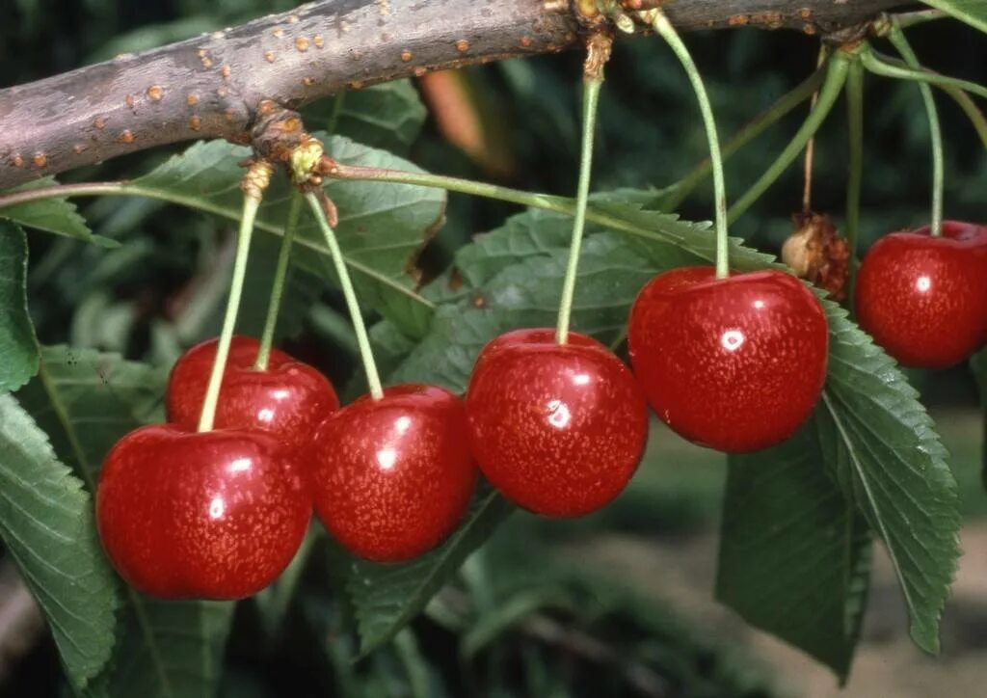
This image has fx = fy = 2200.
Could you tell me the width of the red cherry at (x=200, y=511)? Measure in mm. Return JSON.
Answer:
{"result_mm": 23}
How long is the dried bud, as best you can tell? Measure in mm. Return JSON.
Answer:
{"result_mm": 12}
How wide is the dried bud where the fingers would close on it? Measure in mm. Return JSON.
Answer:
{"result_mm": 8}
